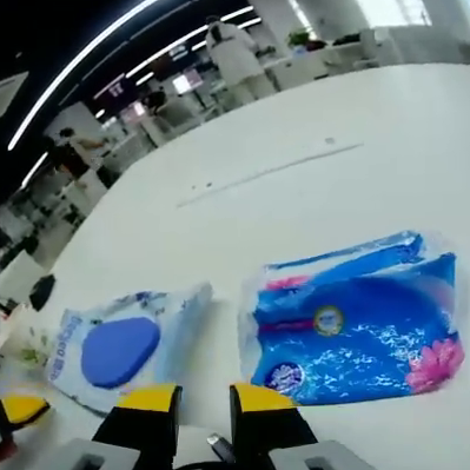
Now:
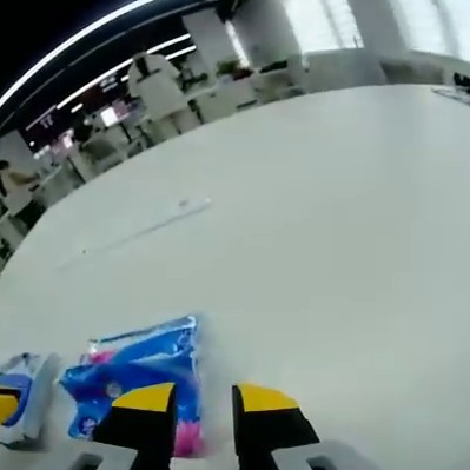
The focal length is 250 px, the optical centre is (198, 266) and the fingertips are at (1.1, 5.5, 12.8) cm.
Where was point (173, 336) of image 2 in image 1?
[391, 252]
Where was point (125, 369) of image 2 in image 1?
[348, 288]
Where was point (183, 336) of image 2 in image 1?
[401, 252]
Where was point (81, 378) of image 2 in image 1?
[291, 303]
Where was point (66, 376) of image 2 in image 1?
[261, 303]
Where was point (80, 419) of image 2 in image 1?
[270, 367]
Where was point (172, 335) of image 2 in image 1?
[389, 251]
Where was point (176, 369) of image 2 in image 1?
[423, 279]
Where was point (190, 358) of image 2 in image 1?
[447, 264]
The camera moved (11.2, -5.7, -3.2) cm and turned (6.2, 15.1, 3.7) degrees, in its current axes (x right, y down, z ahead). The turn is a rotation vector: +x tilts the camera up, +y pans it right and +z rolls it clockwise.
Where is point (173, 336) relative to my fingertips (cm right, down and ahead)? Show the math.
Same point in image 1: (391, 252)
Lens distortion: too large to triangulate
Depth by eye ≈ 19.1 cm
Right of the camera ≈ -2.0 cm
Down from the camera ≈ 5.5 cm
From the fingertips = (right, down, depth) − fingertips = (-2.0, 5.5, 19.1) − (1.1, 5.5, 12.8) = (-3.1, 0.0, 6.3) cm
Between the fingers? no
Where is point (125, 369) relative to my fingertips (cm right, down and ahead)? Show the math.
Same point in image 1: (348, 288)
Lens distortion: too large to triangulate
Depth by eye ≈ 17.6 cm
Right of the camera ≈ -5.7 cm
Down from the camera ≈ 8.0 cm
From the fingertips = (right, down, depth) − fingertips = (-5.7, 8.0, 17.6) − (1.1, 5.5, 12.8) = (-6.8, 2.5, 4.8) cm
Between the fingers? no
